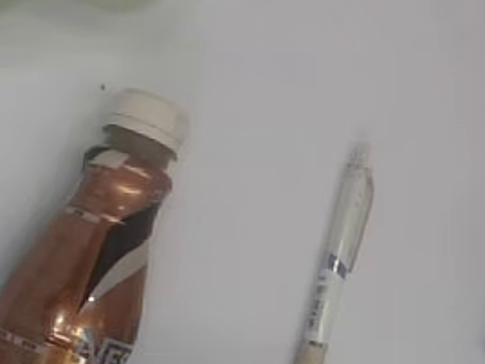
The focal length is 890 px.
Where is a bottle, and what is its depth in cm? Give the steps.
Pixel: (54, 345)
Edges: (14, 271), (138, 321)
Span in pixels = √((138 - 14)² + (321 - 271)²) = 134 px
True span ≈ 5.2 cm
Depth = focal length × true span / span in pixels = 890 × 5.2 / 134 = 34.5 cm
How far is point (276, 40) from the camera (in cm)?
40.6
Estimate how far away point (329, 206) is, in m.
0.411
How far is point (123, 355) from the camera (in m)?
0.343
